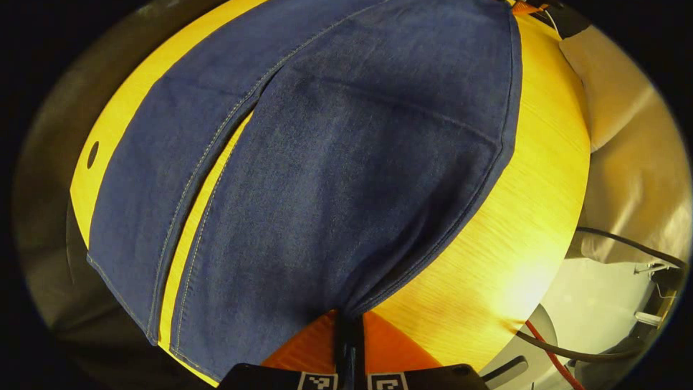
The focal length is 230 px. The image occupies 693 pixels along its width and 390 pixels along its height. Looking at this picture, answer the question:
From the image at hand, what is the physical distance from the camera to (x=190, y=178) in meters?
0.143

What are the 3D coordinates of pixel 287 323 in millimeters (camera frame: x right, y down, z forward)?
(-36, 86, 113)

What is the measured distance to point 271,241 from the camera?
0.122m

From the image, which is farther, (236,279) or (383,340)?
(236,279)

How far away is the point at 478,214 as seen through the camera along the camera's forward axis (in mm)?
112

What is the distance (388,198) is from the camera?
118 millimetres

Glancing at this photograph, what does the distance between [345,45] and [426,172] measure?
0.126 meters

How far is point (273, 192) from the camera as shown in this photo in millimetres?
127

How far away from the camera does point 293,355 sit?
0.070 meters

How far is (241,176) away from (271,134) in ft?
0.116

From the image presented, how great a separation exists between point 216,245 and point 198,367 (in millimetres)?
148

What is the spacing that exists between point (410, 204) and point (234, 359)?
176 mm

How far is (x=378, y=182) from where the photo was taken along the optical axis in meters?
0.120

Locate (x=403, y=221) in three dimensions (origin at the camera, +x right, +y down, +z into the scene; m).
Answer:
(0.030, 0.015, 0.115)

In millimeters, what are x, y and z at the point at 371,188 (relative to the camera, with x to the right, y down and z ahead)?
(13, -4, 120)

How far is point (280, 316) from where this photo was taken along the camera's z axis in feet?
0.377

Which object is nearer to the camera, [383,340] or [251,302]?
[383,340]

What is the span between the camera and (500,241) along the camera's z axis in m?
0.108

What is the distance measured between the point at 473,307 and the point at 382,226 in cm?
7.9

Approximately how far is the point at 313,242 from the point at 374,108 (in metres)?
0.094

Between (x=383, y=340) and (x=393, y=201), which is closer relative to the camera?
(x=383, y=340)
